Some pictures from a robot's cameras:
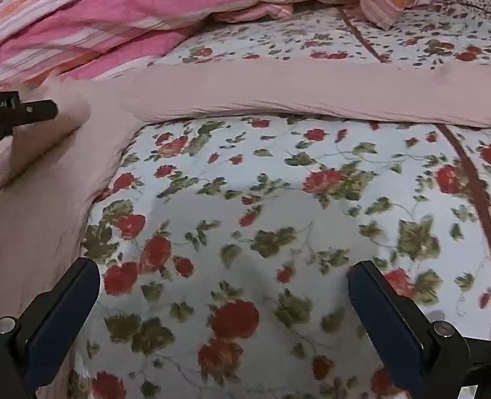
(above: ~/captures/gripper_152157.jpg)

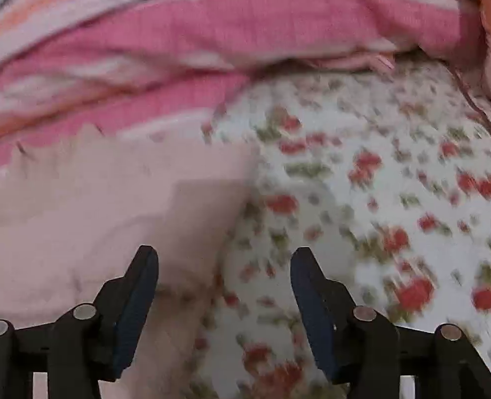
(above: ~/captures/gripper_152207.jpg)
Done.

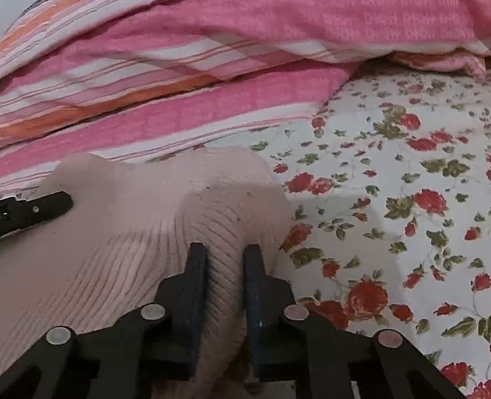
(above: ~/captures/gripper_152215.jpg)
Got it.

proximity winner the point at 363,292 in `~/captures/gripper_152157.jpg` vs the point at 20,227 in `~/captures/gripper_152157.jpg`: The point at 363,292 in `~/captures/gripper_152157.jpg`
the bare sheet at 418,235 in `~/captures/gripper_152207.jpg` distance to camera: 16.0 cm
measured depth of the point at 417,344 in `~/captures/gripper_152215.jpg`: 9.9 cm
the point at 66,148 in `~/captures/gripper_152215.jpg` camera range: 34.3 cm
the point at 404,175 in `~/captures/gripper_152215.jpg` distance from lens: 17.9 cm
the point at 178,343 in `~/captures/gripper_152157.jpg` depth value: 12.4 cm
